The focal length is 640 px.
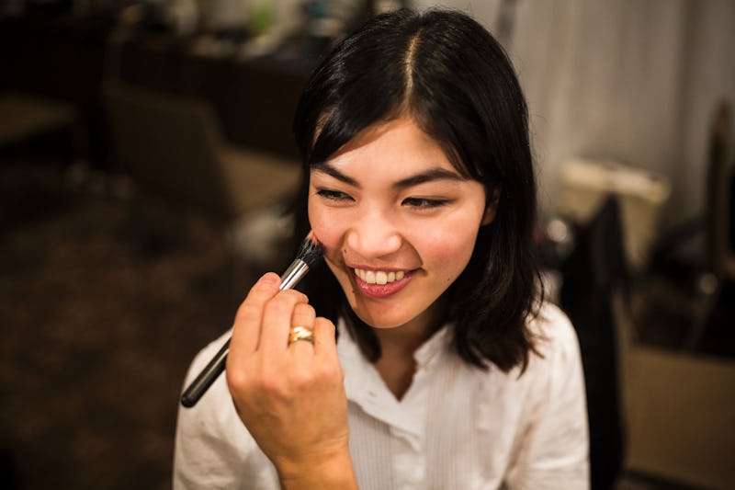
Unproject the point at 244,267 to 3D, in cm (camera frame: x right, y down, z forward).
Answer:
(-55, 10, 285)

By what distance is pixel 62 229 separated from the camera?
3156 millimetres

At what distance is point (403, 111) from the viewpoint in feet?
2.16

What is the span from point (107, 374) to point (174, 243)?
94 centimetres

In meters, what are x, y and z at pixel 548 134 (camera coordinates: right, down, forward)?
(0.91, -0.55, 3.19)

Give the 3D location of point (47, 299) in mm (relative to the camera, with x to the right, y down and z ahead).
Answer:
(-1335, 226, 2656)

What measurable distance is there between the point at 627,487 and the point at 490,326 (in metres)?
1.37

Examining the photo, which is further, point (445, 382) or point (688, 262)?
point (688, 262)

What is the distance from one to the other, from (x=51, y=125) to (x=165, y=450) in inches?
77.1

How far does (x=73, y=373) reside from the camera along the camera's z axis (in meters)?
2.29

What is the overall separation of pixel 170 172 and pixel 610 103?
6.63ft

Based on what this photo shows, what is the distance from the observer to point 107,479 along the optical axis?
6.26ft

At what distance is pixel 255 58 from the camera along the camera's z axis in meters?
2.98

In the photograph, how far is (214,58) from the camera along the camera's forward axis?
303cm

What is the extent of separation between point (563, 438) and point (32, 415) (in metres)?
1.82

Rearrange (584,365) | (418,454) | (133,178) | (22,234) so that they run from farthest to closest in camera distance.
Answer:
1. (22,234)
2. (133,178)
3. (584,365)
4. (418,454)

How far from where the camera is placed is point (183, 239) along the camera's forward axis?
314 centimetres

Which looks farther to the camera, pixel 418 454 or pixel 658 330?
pixel 658 330

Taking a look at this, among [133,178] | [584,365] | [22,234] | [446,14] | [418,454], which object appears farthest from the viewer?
[22,234]

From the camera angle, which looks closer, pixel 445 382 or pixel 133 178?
pixel 445 382

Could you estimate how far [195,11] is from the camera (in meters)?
3.30

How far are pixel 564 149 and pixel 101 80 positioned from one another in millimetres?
2455

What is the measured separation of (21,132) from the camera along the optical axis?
9.96 ft
